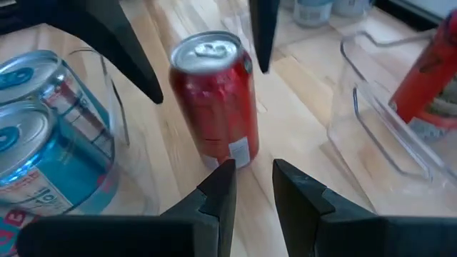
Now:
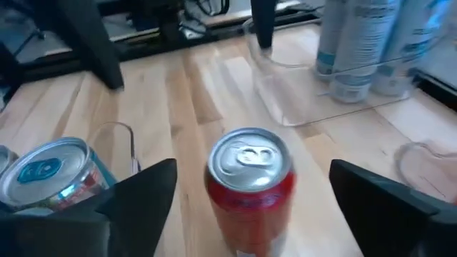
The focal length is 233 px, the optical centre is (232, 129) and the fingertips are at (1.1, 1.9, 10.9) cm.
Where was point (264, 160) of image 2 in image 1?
[220, 52]
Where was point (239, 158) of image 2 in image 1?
[197, 50]
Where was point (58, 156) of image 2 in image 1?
[30, 66]
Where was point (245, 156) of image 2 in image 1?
[203, 49]
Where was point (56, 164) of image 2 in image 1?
[28, 72]
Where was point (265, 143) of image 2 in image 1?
[222, 42]
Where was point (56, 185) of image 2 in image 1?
[31, 87]
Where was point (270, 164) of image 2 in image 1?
[227, 54]
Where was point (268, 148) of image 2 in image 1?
[223, 44]
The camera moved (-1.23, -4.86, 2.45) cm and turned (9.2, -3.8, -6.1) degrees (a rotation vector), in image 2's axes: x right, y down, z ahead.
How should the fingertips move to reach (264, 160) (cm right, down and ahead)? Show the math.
In image 1: (220, 52)
Lens distortion: small
Corrected for the turn = (220, 52) rotated by (-9.2, 3.8, 6.1) degrees = (242, 92)
Parallax in y = 92 - 160 = -68 px
Pixels from centre = 92 - 129 = -37 px
Depth = (focal length * move down - pixels from centre * move ahead) / parallax = (233 * (-4.86) - (-37) * 2.45) / (-68) = (-1132.38 - (-90.65)) / (-68) = -1041.73 / (-68) = 15.3 cm
Right of the camera = (x - centre x) * depth / focal length = (264 - 232) * 15.3 / 233 = 2.1 cm
Down from the camera = (y - centre y) * depth / focal length = (160 - 129) * 15.3 / 233 = 2.0 cm
From the fingertips = (right, down, depth) - fingertips = (2.1, 2.0, 15.3) - (1.1, 1.9, 10.9) = (1.0, 0.1, 4.4) cm
Between the fingers? no
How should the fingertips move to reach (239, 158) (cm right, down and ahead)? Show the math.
In image 1: (197, 50)
Lens distortion: small
Corrected for the turn = (197, 50) rotated by (-9.2, 3.8, 6.1) degrees = (220, 88)
Parallax in y = 88 - 158 = -70 px
Pixels from centre = 88 - 129 = -41 px
Depth = (focal length * move down - pixels from centre * move ahead) / parallax = (233 * (-4.86) - (-41) * 2.45) / (-70) = (-1132.38 - (-100.45)) / (-70) = -1031.93 / (-70) = 14.7 cm
Right of the camera = (x - centre x) * depth / focal length = (239 - 232) * 14.7 / 233 = 0.4 cm
Down from the camera = (y - centre y) * depth / focal length = (158 - 129) * 14.7 / 233 = 1.8 cm
From the fingertips = (right, down, depth) - fingertips = (0.4, 1.8, 14.7) - (1.1, 1.9, 10.9) = (-0.7, -0.1, 3.8) cm
Between the fingers? no
